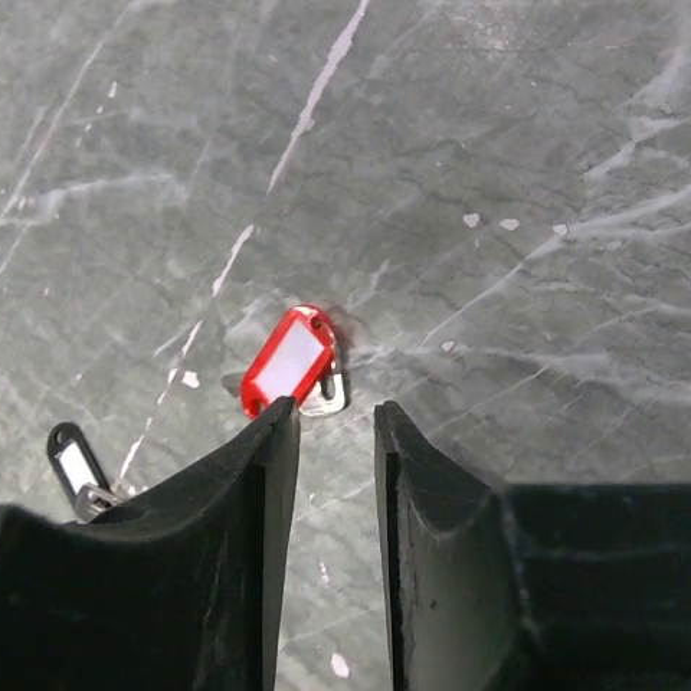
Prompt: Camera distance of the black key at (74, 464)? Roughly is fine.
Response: About 0.25 m

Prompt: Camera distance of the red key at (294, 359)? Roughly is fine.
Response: About 0.18 m

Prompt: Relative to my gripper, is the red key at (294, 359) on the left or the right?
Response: Left

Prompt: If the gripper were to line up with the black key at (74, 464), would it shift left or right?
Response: Left

